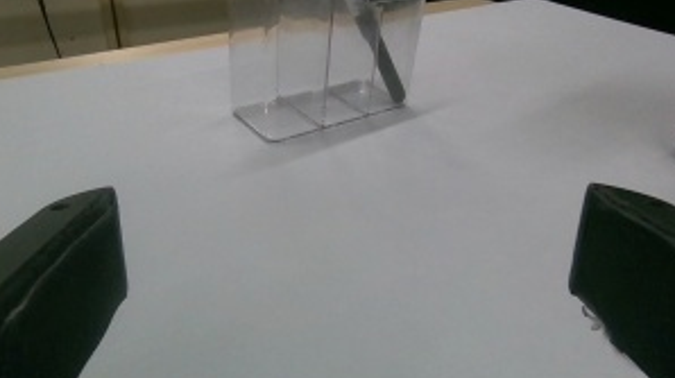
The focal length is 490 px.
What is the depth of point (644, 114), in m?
0.390
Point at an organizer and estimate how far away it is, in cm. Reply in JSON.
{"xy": [295, 62], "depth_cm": 30.2}
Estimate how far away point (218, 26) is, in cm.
165.2
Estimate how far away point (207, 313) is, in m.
0.207
